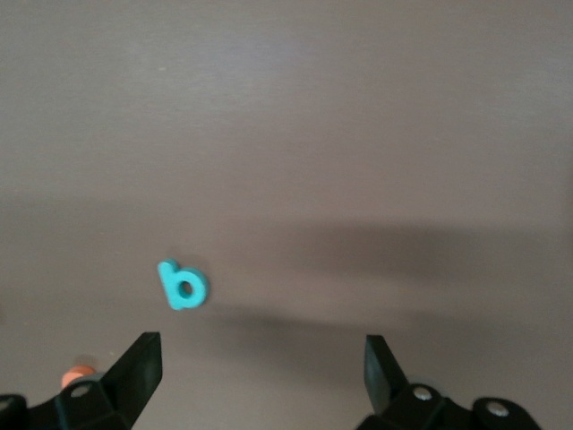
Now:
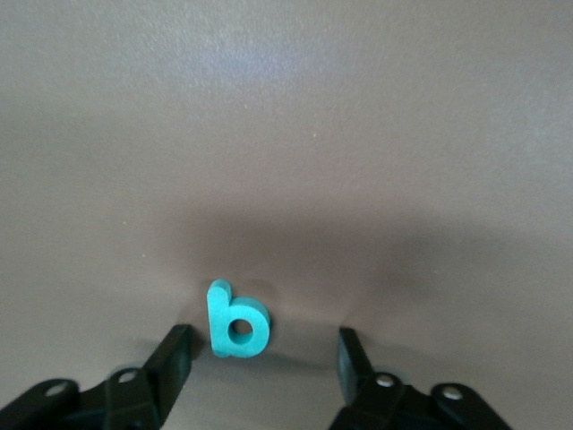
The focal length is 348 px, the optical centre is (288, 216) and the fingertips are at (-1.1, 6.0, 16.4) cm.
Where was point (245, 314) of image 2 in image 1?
[185, 277]
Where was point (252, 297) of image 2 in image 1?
[192, 267]
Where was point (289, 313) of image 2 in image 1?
[221, 275]
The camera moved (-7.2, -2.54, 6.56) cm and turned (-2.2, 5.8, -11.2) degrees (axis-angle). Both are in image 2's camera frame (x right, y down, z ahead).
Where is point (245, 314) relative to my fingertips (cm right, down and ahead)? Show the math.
Same point in image 1: (185, 277)
Lens distortion: small
Corrected for the turn = (185, 277) rotated by (2.2, -5.8, 11.2) degrees = (137, 240)
Shift in x = 137 - 245 = -108 px
Pixels from centre = 137 - 288 = -151 px
Depth = (focal length * move right - pixels from centre * move ahead) / shift = (348 * (-7.2) - (-151) * 6.56) / (-108) = (-2505.6 - (-990.56)) / (-108) = -1515.04 / (-108) = 14.0 cm
Right of the camera = (x - centre x) * depth / focal length = (245 - 288) * 14.0 / 348 = -1.7 cm
Down from the camera = (y - centre y) * depth / focal length = (314 - 216) * 14.0 / 348 = 3.9 cm
Offset = (right, down, depth) - fingertips = (-1.7, 3.9, 14.0) - (-1.1, 6.0, 16.4) = (-0.6, -2.1, -2.4) cm
If I closed now, would that point be between the fingertips? no
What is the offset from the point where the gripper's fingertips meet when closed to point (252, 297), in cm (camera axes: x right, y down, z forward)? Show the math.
Same point in image 1: (192, 267)
Lens distortion: small
Corrected for the turn = (192, 267) rotated by (2.2, -5.8, 11.2) degrees = (146, 231)
Shift in x = 146 - 252 = -106 px
Pixels from centre = 146 - 288 = -142 px
Depth = (focal length * move right - pixels from centre * move ahead) / shift = (348 * (-7.2) - (-142) * 6.56) / (-106) = (-2505.6 - (-931.52)) / (-106) = -1574.08 / (-106) = 14.8 cm
Right of the camera = (x - centre x) * depth / focal length = (252 - 288) * 14.8 / 348 = -1.5 cm
Down from the camera = (y - centre y) * depth / focal length = (297 - 216) * 14.8 / 348 = 3.4 cm
Offset = (right, down, depth) - fingertips = (-1.5, 3.4, 14.8) - (-1.1, 6.0, 16.4) = (-0.4, -2.6, -1.6) cm
If I closed now, would that point be between the fingertips? no
